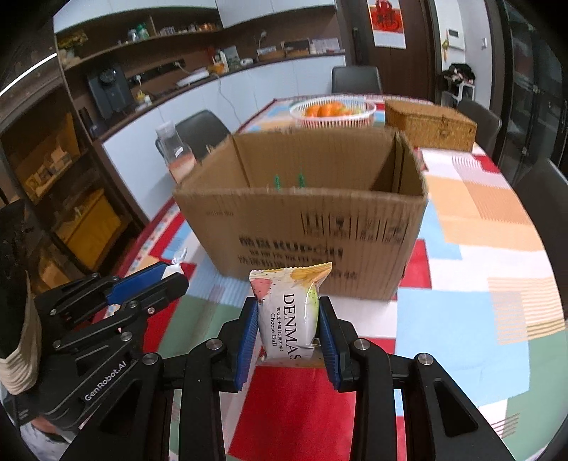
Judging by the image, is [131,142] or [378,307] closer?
[378,307]

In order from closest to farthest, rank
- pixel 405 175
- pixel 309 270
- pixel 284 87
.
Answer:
pixel 309 270 < pixel 405 175 < pixel 284 87

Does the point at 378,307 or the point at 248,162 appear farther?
the point at 248,162

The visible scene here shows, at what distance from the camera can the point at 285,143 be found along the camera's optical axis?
26.7cm

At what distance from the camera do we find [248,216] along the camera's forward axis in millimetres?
183

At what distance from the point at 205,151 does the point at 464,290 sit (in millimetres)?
991

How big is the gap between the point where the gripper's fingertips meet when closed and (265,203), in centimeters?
7.9

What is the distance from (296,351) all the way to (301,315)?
0.020m

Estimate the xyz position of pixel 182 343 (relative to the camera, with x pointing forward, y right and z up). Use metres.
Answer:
(0.247, -0.140, -0.132)

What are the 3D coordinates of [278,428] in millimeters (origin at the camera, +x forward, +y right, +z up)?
(165, -10, -188)

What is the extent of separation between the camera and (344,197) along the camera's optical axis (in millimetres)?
139

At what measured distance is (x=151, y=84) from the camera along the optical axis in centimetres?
104.7

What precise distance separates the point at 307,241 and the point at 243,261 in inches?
3.69

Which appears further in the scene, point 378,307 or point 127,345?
point 378,307

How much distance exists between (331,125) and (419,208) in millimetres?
444

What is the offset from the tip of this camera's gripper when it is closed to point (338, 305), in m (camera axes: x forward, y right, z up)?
(0.117, 0.058, -0.036)

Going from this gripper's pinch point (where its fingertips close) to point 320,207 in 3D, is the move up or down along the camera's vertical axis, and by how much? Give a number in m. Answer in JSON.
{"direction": "up", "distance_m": 0.063}

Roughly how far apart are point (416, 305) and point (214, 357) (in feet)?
0.781

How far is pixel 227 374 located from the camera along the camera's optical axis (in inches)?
2.61

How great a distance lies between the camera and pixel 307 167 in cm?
28.6

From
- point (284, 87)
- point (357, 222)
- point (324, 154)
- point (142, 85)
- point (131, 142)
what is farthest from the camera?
point (284, 87)

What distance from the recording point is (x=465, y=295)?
0.208 m

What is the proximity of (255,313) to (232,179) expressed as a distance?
237mm

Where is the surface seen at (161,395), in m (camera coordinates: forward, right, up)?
(0.054, -0.045, -0.054)

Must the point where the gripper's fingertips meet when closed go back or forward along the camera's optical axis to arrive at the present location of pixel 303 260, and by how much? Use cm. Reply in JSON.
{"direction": "forward", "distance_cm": 7.9}

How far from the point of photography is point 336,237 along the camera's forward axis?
6.70 inches

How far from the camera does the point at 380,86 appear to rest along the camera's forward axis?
3.958ft
